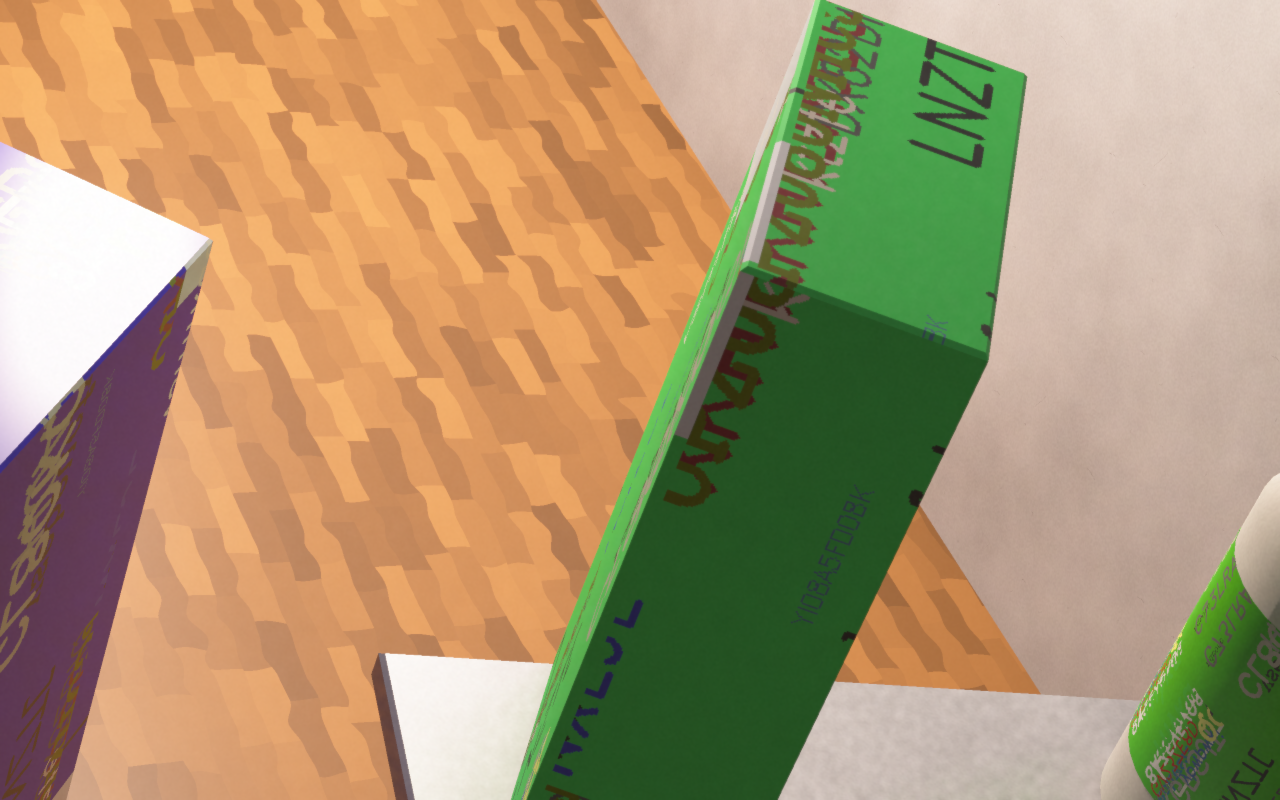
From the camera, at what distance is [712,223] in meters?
1.025

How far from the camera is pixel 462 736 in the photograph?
548mm

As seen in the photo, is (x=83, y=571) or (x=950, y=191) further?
(x=83, y=571)

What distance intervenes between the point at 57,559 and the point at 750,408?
206mm

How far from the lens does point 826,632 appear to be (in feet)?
1.458

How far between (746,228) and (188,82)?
592mm

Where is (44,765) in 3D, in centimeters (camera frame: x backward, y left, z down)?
(-64.6, 13.5, 8.3)

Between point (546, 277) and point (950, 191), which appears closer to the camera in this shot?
point (950, 191)

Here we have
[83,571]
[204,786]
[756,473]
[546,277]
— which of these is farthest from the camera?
[546,277]

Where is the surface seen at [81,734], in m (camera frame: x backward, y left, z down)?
(-0.668, 0.131, 0.078)

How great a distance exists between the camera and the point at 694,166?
3.447 ft

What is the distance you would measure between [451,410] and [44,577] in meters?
0.330

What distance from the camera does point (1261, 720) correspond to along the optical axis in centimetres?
54.7

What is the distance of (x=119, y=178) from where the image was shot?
0.938 m

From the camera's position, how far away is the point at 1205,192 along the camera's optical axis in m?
0.802

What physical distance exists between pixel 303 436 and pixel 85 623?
24.5 cm

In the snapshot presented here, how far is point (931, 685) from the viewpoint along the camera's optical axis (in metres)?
0.864

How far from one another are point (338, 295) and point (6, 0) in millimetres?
179

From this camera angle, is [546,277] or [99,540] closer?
[99,540]

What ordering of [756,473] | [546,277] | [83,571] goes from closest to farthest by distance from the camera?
[756,473] → [83,571] → [546,277]

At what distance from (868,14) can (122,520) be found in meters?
0.415

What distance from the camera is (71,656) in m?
0.625

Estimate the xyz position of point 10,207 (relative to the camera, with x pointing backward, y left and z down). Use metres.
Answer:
(-0.571, 0.126, -0.038)
